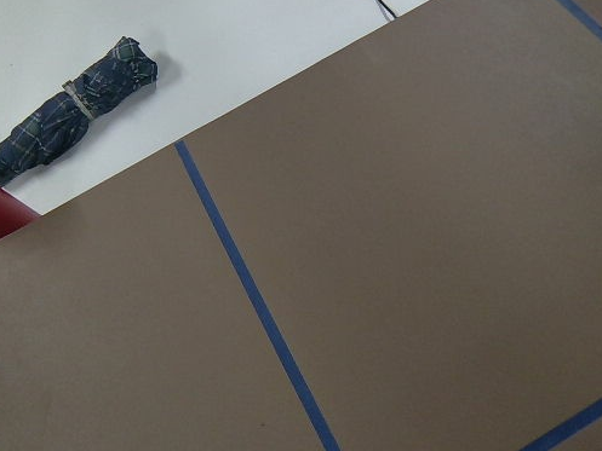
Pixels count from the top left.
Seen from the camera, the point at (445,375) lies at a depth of forty-two centimetres.
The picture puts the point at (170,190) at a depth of fifty-five centimetres.
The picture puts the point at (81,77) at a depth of seventy-one centimetres.
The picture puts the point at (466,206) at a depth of forty-eight centimetres.
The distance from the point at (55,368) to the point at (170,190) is nineteen centimetres.
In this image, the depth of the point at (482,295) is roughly forty-four centimetres.
